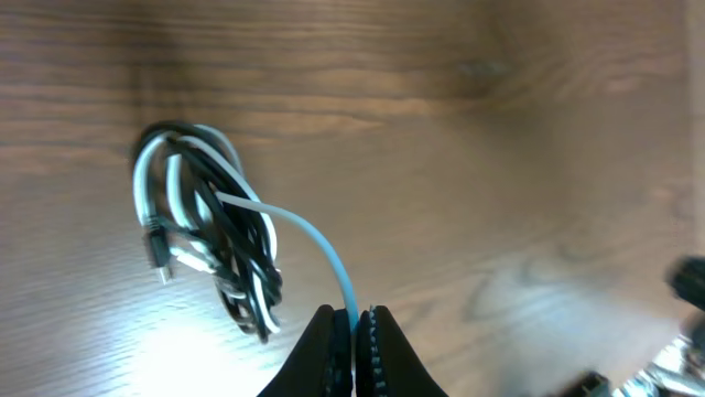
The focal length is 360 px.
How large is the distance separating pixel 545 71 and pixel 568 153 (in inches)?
4.35

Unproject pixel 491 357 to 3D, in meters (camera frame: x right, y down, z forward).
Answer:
(0.157, 0.182, 0.409)

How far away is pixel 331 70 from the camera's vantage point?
0.980ft

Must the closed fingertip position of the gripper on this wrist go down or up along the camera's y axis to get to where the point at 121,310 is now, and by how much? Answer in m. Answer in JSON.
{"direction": "down", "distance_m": 0.040}

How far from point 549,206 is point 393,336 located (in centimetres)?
43.9

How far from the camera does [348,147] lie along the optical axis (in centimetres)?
31.0

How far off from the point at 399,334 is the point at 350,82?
26.6 cm

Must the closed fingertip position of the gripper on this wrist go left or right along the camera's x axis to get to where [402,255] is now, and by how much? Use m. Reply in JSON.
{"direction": "right", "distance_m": 0.046}

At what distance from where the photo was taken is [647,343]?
58.3cm

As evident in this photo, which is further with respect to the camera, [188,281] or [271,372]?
[271,372]

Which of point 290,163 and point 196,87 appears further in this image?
point 290,163

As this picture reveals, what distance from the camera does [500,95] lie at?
15.59 inches

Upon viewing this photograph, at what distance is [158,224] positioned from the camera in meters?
0.235

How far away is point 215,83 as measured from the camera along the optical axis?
257mm

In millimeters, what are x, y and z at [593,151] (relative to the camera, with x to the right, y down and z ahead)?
(325, -65, 486)

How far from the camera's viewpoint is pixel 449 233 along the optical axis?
37.0 cm

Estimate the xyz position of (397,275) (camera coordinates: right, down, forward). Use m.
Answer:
(0.040, 0.072, 0.340)

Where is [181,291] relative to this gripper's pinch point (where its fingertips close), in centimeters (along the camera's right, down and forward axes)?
(-12.2, 3.2, 15.7)

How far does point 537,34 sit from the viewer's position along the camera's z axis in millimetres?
421

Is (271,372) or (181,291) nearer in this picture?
(181,291)

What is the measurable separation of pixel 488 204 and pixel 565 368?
276 millimetres

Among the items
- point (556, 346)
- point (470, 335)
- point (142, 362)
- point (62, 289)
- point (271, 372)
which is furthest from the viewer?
point (556, 346)

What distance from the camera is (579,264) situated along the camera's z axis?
19.03 inches

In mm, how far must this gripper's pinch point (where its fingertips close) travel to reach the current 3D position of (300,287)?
208

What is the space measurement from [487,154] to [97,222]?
35.5 centimetres

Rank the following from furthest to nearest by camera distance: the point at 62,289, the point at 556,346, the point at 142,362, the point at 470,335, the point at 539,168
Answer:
the point at 556,346
the point at 539,168
the point at 470,335
the point at 142,362
the point at 62,289

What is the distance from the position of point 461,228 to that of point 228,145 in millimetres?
244
